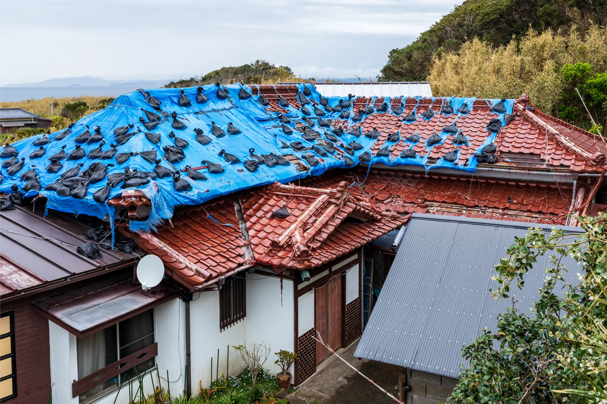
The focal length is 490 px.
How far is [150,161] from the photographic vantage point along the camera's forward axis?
9992 millimetres

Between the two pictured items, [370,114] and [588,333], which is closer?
[588,333]

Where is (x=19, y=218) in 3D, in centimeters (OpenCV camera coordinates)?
(-554, 33, 951)

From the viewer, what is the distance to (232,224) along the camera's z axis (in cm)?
1055

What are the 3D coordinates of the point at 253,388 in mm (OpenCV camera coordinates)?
(-1002, 3758, 9766)

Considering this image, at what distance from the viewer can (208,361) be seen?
386 inches

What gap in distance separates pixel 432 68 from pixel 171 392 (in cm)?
3051

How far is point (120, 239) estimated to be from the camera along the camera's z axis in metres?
9.24

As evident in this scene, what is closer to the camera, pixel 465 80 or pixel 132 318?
pixel 132 318

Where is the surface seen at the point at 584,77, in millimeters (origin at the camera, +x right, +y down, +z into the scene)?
(10587, -4702, 18344)

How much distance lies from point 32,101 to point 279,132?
2268 inches

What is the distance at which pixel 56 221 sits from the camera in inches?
378

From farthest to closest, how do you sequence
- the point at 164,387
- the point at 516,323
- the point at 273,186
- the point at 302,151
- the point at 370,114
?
the point at 370,114
the point at 302,151
the point at 273,186
the point at 164,387
the point at 516,323

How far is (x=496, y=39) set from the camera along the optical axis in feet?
124

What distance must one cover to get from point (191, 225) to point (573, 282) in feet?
24.1

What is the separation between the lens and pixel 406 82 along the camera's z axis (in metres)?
21.3

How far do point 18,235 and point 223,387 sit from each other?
15.8 ft

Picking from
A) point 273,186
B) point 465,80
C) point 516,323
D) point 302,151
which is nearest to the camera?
point 516,323

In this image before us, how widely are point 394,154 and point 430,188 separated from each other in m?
1.48

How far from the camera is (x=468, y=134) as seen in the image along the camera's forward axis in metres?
14.4

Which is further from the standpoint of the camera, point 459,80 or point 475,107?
point 459,80

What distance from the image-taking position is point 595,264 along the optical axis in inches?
179

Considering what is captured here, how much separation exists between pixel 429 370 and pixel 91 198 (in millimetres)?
6558
